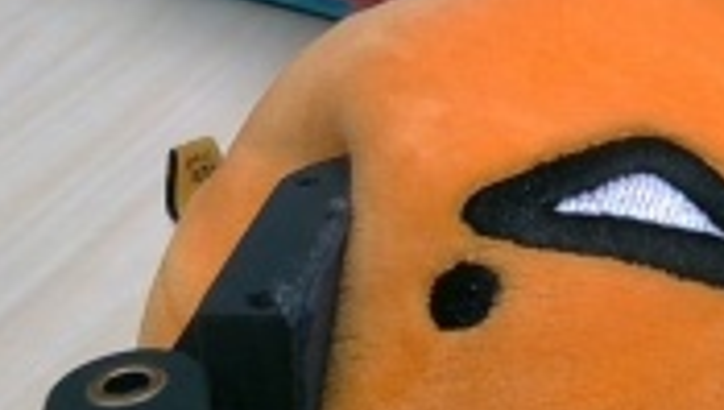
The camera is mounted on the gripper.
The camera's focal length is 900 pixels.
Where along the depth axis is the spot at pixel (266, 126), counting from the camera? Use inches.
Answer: Roughly 5.0 inches
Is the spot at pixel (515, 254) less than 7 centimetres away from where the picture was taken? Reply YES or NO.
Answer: NO
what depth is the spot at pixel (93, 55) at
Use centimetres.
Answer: Roughly 31.2 centimetres
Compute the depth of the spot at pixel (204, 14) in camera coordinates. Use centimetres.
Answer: Roughly 32.7 centimetres
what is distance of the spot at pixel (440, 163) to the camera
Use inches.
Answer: Roughly 3.5 inches
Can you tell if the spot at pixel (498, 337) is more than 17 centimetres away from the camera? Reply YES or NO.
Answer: NO
